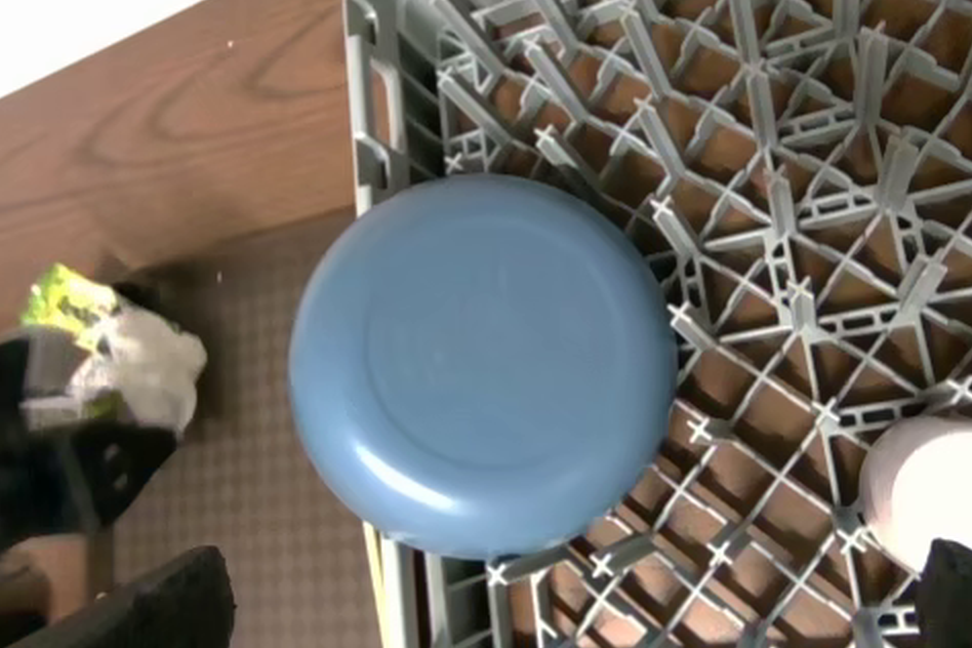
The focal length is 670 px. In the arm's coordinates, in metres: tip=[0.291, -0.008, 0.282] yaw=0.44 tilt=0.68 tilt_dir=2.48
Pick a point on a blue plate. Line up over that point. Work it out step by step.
Blue plate: pixel (484, 351)
Going straight down, the gripper lands at: (761, 505)
Offset right in the picture ≈ -0.109 m
Offset up in the picture ≈ 0.071 m
Picture right, in the arm's axes = (cos(yaw), sin(yaw)) = (cos(0.44), sin(0.44)) = (0.905, 0.426)
Picture up, in the arm's axes = (-sin(yaw), cos(yaw)) = (-0.426, 0.905)
Move = offset right × picture right + offset up × picture up = -0.109 × (0.905, 0.426) + 0.071 × (-0.426, 0.905) = (-0.129, 0.018) m
Goal = tip + move = (0.291, -0.008) + (-0.129, 0.018) = (0.162, 0.010) m
Length of the move = √((-0.129)² + 0.018²) = 0.130 m
Lined up to begin with (within 0.02 m)? 0.130 ≥ 0.02, so no
